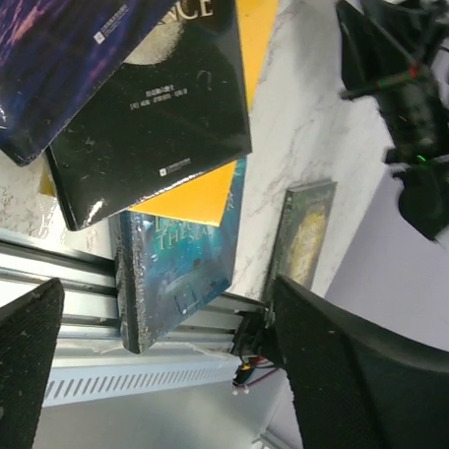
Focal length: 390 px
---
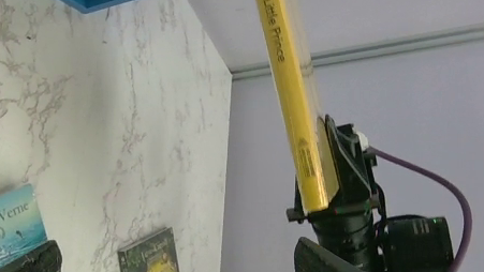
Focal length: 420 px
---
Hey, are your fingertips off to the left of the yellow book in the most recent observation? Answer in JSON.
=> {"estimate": true}
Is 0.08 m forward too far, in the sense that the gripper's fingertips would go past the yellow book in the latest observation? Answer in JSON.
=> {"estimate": false}
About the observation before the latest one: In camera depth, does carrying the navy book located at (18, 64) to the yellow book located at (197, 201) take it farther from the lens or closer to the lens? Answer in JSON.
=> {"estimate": "farther"}
